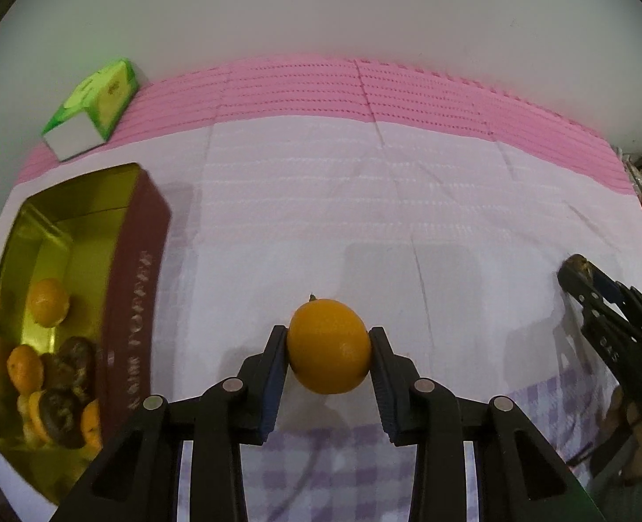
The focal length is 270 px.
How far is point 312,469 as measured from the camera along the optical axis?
0.112 metres

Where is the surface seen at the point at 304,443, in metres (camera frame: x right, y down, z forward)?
(-0.009, 0.095, 0.119)

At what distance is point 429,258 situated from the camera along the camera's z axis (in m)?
0.166

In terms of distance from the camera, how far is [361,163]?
0.649ft

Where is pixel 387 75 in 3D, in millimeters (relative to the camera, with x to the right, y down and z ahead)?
(78, -220, 261)

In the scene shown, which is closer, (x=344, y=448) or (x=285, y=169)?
(x=344, y=448)

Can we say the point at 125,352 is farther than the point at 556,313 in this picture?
No

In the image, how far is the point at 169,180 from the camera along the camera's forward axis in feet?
0.626

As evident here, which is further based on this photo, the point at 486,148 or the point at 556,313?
the point at 486,148

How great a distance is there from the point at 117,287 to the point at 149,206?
0.200ft

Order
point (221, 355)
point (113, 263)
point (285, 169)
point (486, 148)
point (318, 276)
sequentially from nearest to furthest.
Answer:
point (113, 263) < point (221, 355) < point (318, 276) < point (285, 169) < point (486, 148)

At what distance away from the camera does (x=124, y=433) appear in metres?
0.047

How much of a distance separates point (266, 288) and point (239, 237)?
4.0 cm

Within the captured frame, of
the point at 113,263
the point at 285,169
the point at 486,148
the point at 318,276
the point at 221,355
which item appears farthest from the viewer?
the point at 486,148

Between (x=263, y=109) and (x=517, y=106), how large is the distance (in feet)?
1.142

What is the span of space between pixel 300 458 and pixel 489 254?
0.587 feet

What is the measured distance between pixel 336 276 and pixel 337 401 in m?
0.071

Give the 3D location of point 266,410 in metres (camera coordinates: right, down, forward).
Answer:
(-0.016, 0.044, 0.070)

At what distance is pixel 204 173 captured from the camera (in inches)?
7.57

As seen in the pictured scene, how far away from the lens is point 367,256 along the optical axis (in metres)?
0.165

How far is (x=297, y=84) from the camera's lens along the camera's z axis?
0.248 m

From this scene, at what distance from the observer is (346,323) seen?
0.099 metres

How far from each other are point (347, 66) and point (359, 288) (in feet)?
0.896
